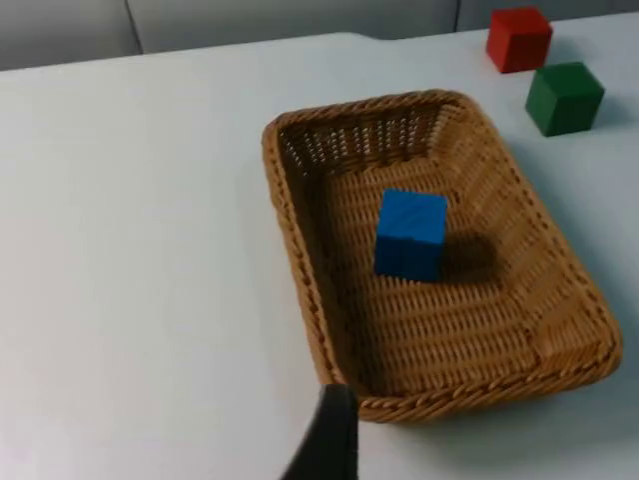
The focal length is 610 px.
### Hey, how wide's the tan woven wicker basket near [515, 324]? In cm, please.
19.7

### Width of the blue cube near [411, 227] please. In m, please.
0.050

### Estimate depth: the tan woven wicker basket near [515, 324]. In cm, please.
47.0

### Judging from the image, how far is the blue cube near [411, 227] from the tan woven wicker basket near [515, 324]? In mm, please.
109

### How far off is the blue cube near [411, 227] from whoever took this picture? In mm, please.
463

